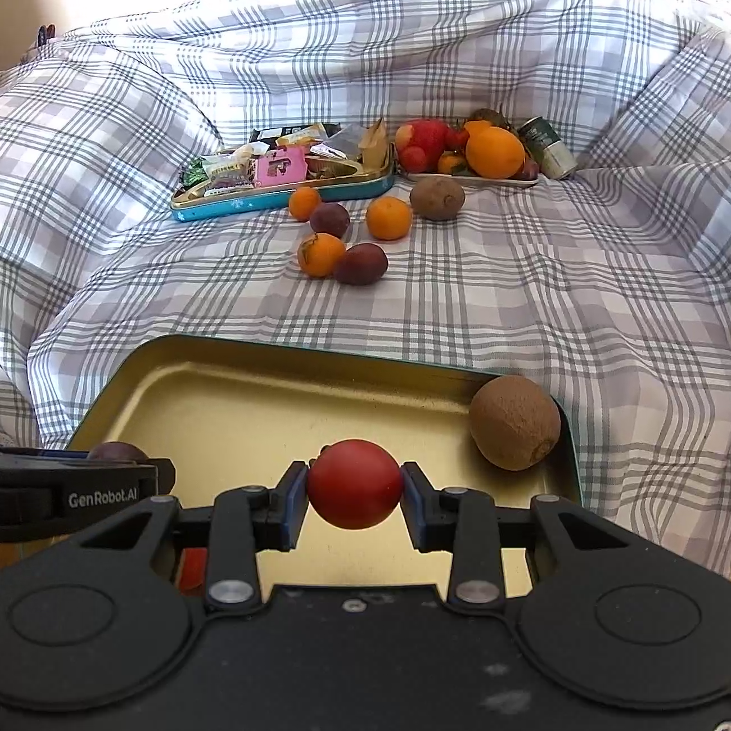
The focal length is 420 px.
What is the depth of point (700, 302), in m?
0.282
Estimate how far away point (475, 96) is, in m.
0.502
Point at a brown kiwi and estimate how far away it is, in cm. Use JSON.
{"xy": [514, 423], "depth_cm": 22.8}
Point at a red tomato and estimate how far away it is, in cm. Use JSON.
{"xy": [355, 484], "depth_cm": 12.1}
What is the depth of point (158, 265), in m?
0.424
